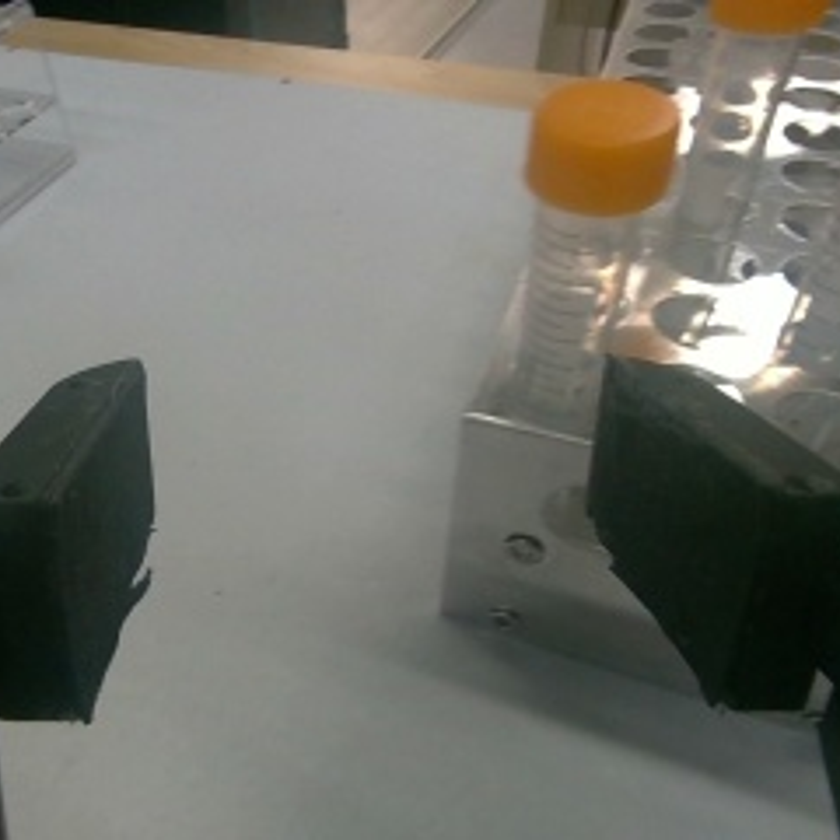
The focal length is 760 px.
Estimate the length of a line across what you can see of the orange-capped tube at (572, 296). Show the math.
Physical size ≈ 5.9 cm
Edges: (547, 424), (616, 81)
Size in the image = √((616 − 547)² + (424 − 81)²) = 350 px
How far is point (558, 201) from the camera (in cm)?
11.0
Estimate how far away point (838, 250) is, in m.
0.133
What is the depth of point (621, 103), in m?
0.108
